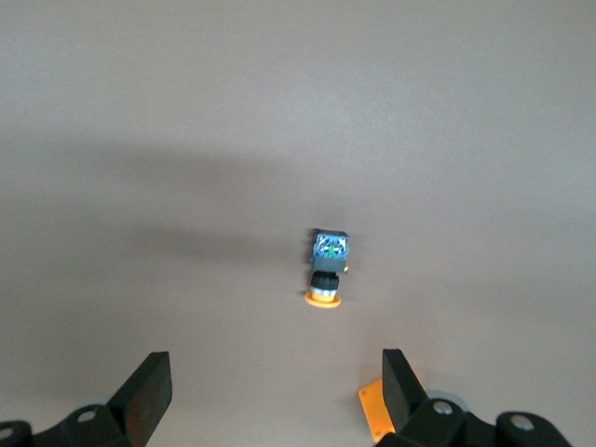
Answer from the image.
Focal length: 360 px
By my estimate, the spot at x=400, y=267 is 0.398 m from the camera.
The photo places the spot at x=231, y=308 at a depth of 0.396 m.
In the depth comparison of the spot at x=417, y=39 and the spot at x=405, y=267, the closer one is the spot at x=417, y=39.
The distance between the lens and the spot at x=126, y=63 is 0.335 m.
